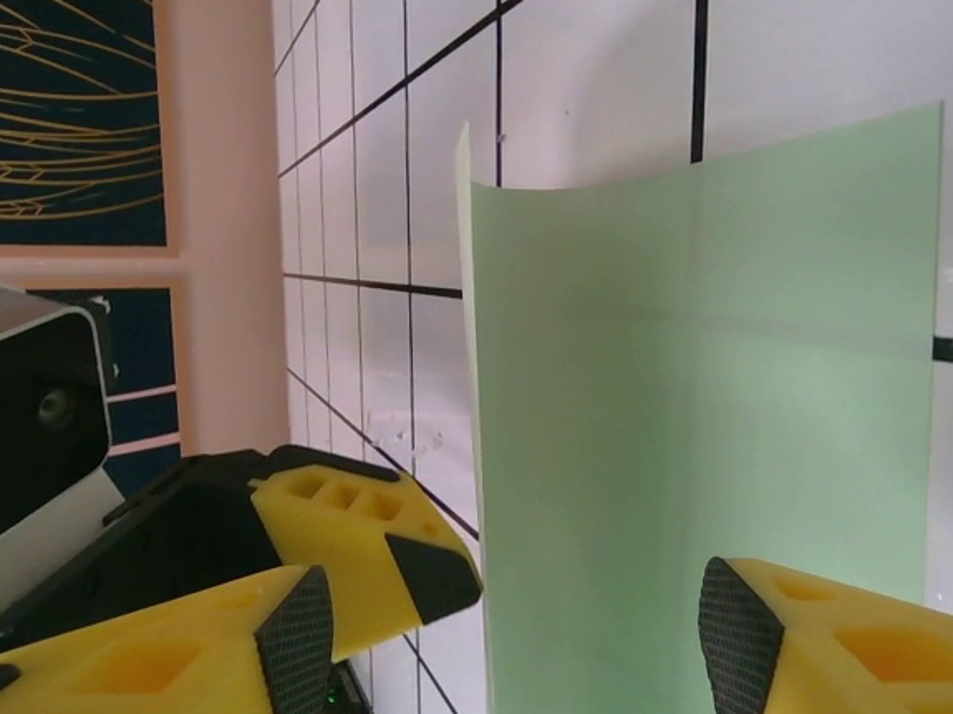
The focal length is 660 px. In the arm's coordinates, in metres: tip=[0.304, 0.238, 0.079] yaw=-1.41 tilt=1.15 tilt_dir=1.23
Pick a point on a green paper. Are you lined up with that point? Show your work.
Green paper: pixel (703, 338)
Spot straight below the gripper: (833, 529)
Gap right in the picture ≈ -0.032 m
Gap up in the picture ≈ 0.037 m
Picture right, in the arm's axes = (cos(yaw), sin(yaw)) = (cos(-1.41), sin(-1.41)) = (0.160, -0.987)
Picture up, in the arm's axes = (-sin(yaw), cos(yaw)) = (0.987, 0.160)
Move = gap right * picture right + gap up * picture up = -0.032 * (0.160, -0.987) + 0.037 * (0.987, 0.160) = (0.031, 0.038) m
Target = tip + move = (0.304, 0.238) + (0.031, 0.038) = (0.335, 0.276) m
Distance to move = sqrt(0.031^2 + 0.038^2) = 0.049 m
Lined up (within 0.02 m)? 0.049 >= 0.02, so no
